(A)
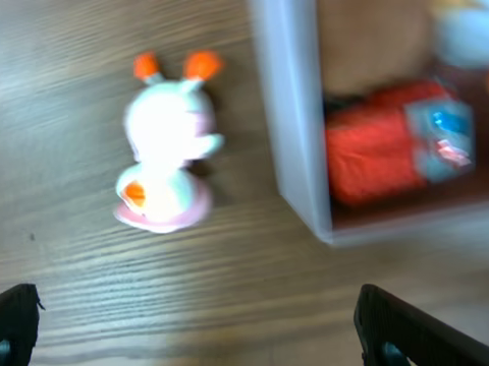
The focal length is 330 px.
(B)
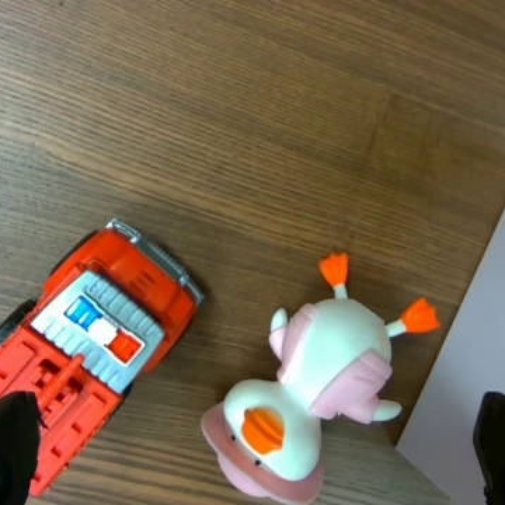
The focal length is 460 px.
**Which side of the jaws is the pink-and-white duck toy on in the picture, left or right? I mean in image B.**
Right

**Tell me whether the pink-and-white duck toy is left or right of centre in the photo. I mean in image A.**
Left

